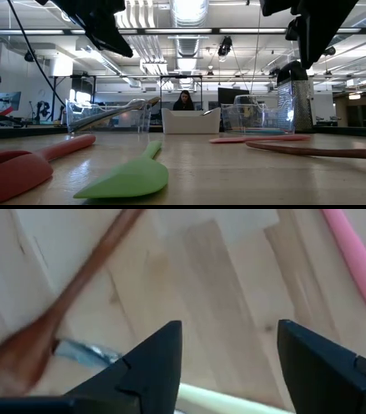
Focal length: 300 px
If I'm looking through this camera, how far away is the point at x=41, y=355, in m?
0.235
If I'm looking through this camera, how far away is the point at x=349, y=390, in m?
0.064
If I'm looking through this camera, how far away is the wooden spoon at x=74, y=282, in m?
0.226
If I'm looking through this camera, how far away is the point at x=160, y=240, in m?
0.216
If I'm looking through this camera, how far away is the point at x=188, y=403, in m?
0.245
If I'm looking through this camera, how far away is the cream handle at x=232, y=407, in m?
0.234
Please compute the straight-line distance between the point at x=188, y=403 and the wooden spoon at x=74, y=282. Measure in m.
0.129
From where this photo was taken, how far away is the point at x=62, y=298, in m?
0.229
